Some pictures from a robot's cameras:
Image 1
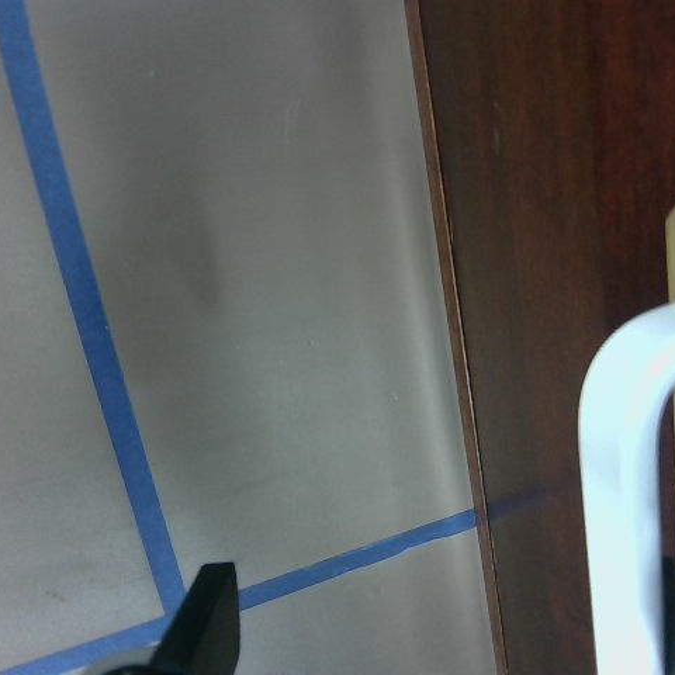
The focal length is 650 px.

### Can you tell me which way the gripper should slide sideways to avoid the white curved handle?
left

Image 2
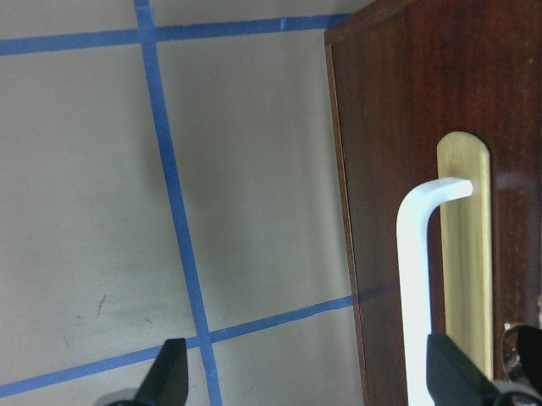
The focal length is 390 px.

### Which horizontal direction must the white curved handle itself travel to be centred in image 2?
left

